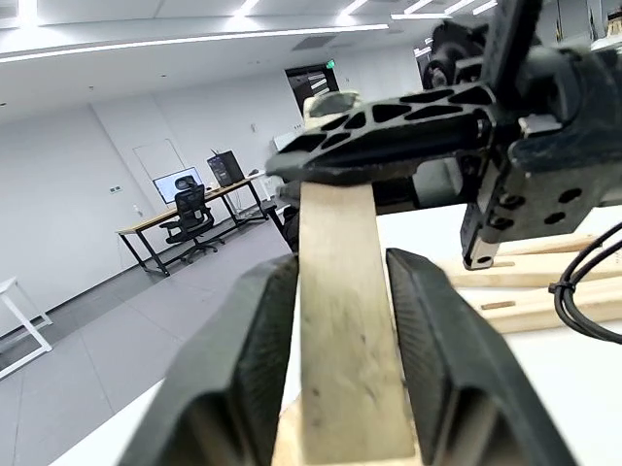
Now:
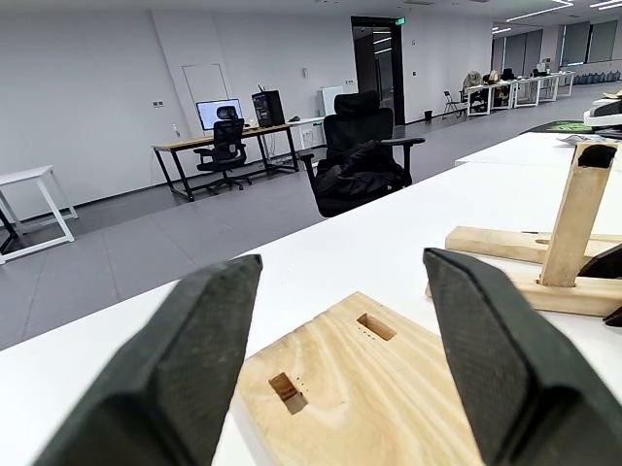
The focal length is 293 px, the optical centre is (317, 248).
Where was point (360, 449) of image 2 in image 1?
out of view
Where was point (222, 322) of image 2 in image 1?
on the gripper
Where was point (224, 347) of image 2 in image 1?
on the gripper
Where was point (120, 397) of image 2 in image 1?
on the gripper
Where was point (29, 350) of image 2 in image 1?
out of view
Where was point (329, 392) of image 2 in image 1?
out of view
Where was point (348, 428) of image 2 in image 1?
out of view
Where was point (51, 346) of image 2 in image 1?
out of view
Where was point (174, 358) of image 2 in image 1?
on the gripper
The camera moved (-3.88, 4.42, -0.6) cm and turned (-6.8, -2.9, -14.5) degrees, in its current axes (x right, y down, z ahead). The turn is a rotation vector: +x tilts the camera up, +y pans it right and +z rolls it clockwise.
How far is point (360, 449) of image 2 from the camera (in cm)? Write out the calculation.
In image 1: out of view, so can't triangulate
Depth ≈ 16.3 cm
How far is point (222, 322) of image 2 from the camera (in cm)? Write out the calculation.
In image 1: it moves with the camera, so can't triangulate
Depth ≈ 7.2 cm
